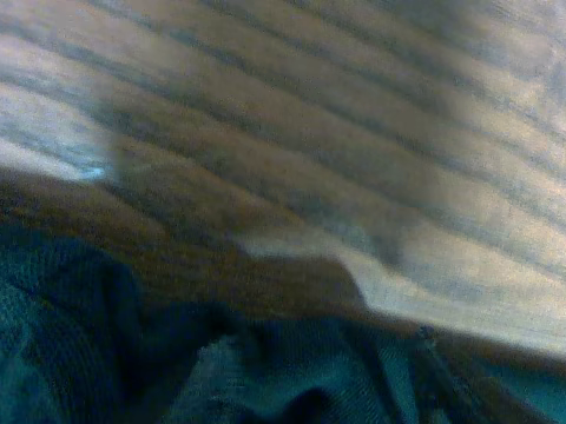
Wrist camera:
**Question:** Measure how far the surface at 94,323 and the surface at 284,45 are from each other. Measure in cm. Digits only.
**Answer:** 7.3

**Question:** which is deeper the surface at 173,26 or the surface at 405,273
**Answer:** surface at 405,273

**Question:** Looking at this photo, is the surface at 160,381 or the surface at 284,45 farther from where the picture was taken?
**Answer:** surface at 284,45

